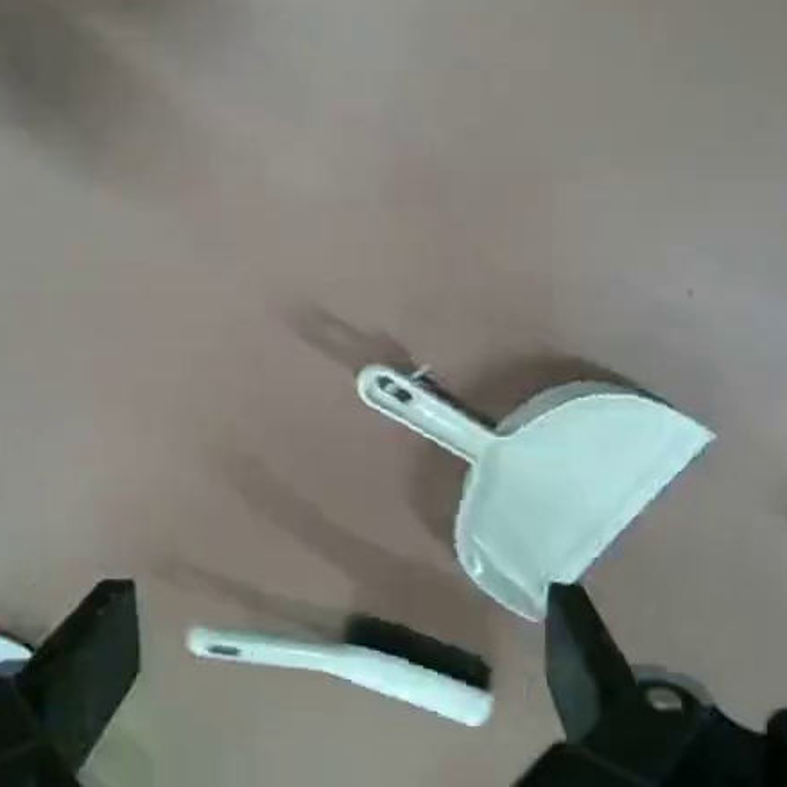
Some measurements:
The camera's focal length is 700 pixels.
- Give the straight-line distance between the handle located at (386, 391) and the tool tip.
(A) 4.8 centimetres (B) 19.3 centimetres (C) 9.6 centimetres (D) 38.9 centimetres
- D
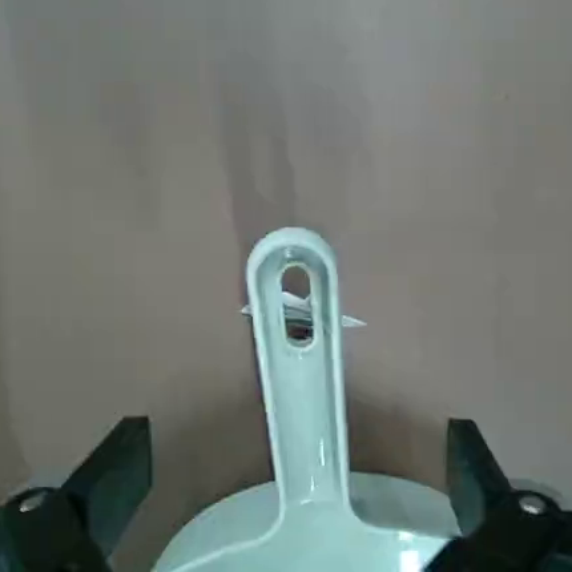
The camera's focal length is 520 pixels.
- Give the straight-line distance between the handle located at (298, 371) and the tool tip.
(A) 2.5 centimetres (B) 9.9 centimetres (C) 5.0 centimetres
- C
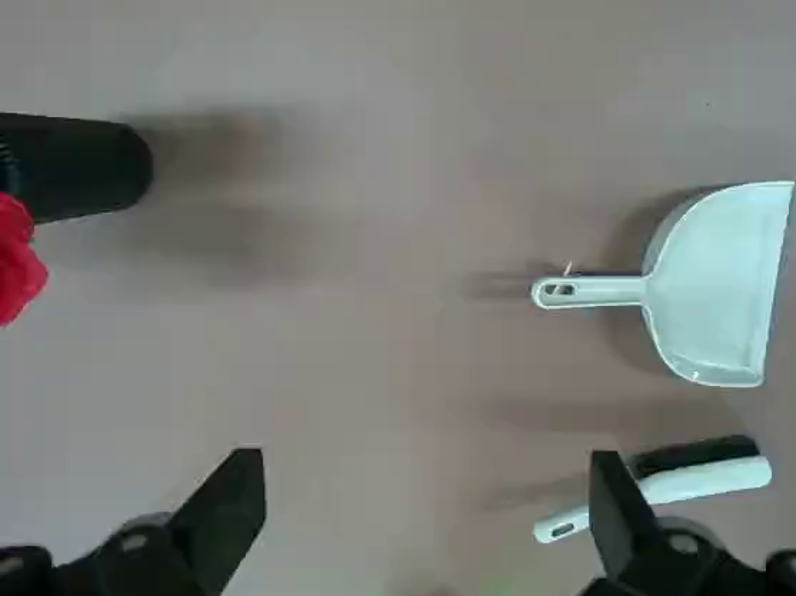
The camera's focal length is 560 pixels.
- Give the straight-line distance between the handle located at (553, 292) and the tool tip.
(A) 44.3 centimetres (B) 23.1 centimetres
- A
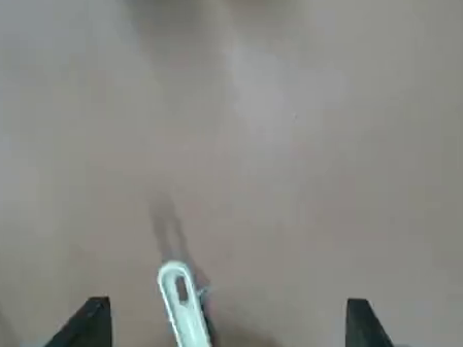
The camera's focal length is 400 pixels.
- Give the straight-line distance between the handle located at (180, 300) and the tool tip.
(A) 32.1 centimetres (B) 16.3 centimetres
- A
